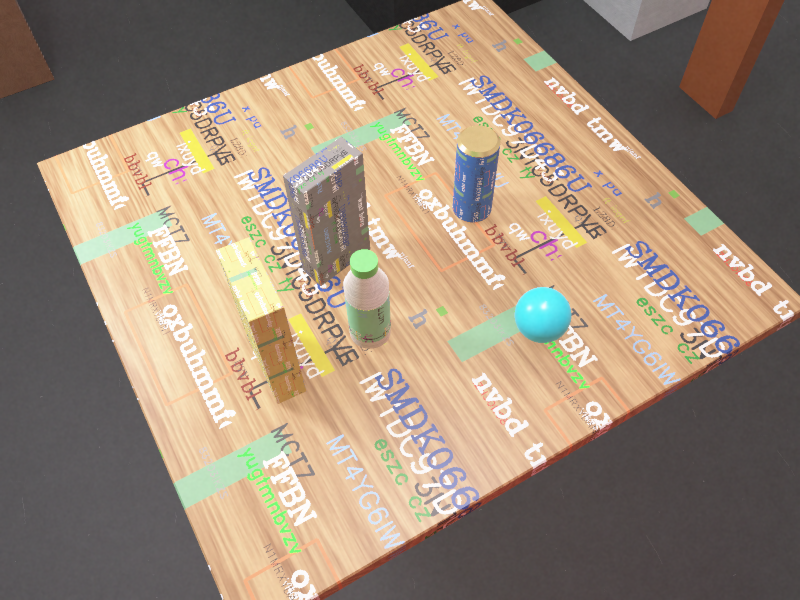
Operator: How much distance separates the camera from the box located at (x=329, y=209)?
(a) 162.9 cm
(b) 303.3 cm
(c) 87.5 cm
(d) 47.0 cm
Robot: c
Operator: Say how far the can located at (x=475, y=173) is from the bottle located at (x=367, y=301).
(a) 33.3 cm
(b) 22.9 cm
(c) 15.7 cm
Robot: b
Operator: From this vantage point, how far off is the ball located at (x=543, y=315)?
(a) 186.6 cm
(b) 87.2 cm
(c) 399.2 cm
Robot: b
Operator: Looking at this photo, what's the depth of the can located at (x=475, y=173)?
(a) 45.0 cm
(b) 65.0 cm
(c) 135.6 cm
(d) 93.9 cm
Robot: d
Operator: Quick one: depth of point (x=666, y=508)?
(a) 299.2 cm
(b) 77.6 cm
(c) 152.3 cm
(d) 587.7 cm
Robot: c
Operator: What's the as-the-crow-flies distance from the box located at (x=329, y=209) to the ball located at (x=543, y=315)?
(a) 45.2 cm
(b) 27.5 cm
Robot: b
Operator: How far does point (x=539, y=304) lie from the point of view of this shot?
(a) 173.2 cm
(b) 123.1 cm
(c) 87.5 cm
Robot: c
